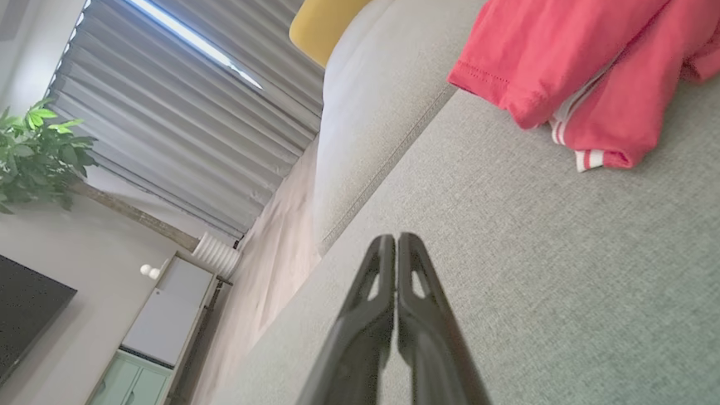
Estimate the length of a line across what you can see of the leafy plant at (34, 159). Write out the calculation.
Physical size ~ 66.9 cm
Edge pixels: (31, 107), (38, 201)
Apparent size = sqrt((38 - 31)**2 + (201 - 107)**2) = 94 px
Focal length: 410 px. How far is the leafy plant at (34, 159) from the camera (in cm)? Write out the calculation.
Distance from the camera = focal length * physical size / apparent size = 410 * 66.9 / 94 = 291.8 cm
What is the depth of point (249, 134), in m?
3.707
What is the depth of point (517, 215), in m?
0.226
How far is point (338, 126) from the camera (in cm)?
91.3
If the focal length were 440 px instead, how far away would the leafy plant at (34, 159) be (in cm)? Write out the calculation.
Distance from the camera = focal length * physical size / apparent size = 440 * 66.9 / 94 = 313.1 cm
